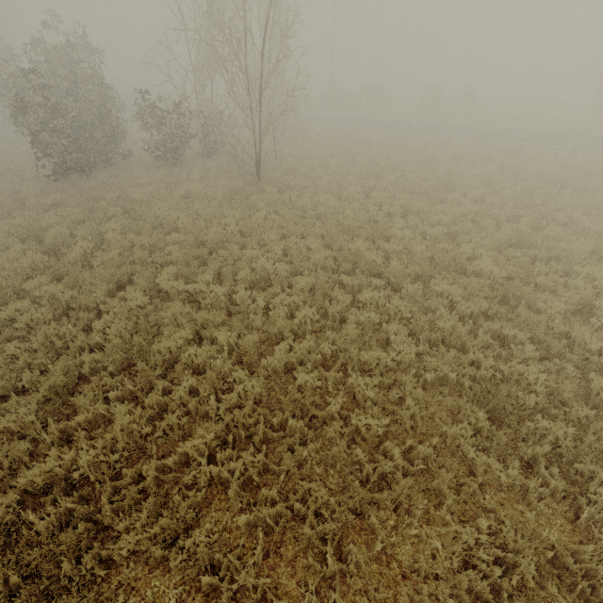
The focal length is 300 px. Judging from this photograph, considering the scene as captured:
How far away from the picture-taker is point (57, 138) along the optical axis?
1459 cm

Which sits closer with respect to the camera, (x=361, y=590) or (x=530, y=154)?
(x=361, y=590)

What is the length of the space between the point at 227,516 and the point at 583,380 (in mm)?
6541

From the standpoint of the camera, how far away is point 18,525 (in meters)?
3.88

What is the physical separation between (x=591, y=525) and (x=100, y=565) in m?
6.07

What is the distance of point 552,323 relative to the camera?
6.11m

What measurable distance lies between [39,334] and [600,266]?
43.3ft

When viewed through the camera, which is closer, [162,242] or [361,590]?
[361,590]

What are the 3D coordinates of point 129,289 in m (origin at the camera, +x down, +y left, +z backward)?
(-0.30, 4.39, -7.70)

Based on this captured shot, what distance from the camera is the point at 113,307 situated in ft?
24.2

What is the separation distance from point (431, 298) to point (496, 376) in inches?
82.1

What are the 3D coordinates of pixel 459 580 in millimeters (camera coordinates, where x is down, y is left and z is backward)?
(3086, -1743, -3330)

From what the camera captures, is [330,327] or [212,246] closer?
[330,327]

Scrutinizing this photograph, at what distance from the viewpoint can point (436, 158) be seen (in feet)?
60.5

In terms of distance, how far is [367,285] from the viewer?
7855 millimetres

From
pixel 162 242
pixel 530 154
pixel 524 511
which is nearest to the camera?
pixel 524 511

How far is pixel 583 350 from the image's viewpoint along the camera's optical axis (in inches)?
238

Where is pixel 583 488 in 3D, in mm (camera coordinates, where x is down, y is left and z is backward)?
(2515, -3795, -4055)

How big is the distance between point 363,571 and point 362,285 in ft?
18.2

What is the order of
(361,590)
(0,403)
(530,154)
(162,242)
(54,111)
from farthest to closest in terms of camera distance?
(530,154), (54,111), (162,242), (0,403), (361,590)

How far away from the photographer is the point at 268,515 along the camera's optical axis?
3850mm

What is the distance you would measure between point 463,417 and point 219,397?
3997mm

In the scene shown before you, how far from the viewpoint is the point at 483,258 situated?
8.27 meters
